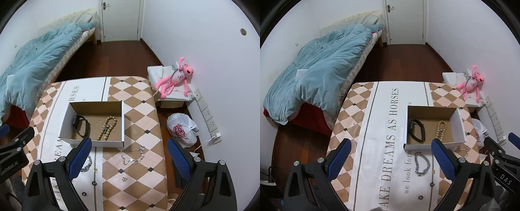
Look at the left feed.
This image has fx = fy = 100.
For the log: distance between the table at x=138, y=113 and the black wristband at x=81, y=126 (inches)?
8.0in
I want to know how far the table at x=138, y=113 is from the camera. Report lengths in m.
0.349m
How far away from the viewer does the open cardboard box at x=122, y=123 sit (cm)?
24.8cm
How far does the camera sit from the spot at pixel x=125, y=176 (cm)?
23.5cm
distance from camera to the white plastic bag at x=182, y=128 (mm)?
594mm
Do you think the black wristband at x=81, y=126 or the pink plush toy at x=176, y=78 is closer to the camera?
the black wristband
